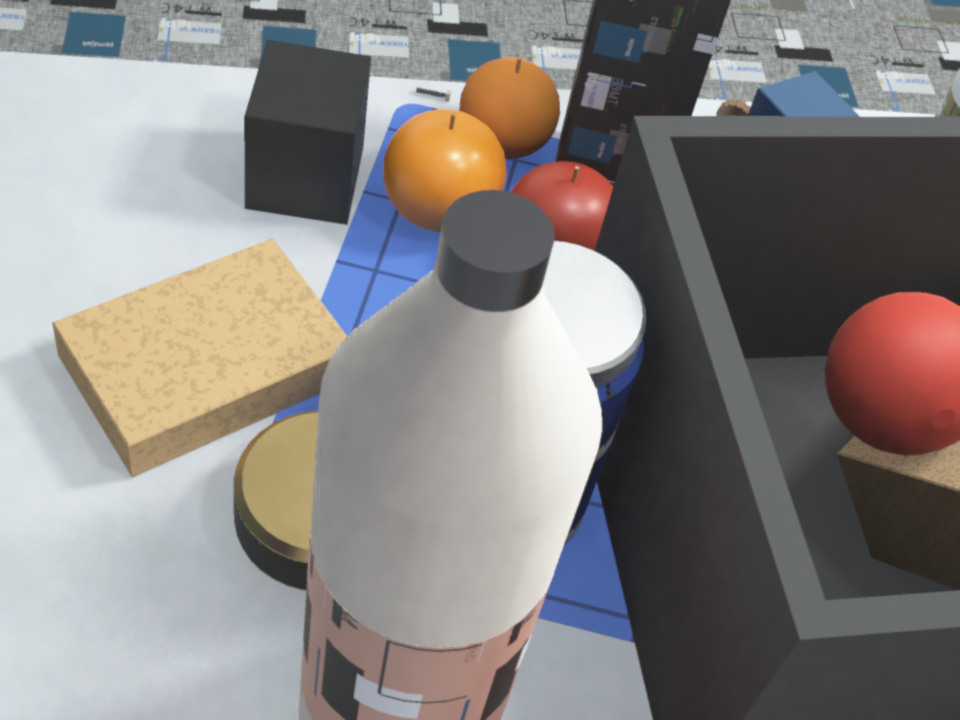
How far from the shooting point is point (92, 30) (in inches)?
72.63

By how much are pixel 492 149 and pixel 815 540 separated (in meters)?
0.274

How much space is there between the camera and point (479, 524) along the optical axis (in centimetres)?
38.5

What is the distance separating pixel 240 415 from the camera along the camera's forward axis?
663mm

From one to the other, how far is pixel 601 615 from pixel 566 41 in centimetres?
146.3

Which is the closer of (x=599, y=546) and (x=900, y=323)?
(x=900, y=323)

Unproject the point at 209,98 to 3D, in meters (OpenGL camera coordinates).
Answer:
(-0.167, 0.162, -0.822)

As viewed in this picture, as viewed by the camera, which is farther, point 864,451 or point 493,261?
point 864,451

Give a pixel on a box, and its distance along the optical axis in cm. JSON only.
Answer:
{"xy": [305, 131], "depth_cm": 71.7}

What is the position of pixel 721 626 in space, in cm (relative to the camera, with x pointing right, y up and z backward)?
(9.4, -10.4, -51.8)

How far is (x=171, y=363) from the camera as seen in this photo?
658 millimetres

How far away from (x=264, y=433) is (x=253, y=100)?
0.648 feet

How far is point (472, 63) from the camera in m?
1.910

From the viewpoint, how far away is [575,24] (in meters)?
1.999

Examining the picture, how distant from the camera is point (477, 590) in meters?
0.416

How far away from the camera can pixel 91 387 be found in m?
0.645

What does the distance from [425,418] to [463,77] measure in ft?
5.159

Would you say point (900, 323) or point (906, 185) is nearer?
point (900, 323)
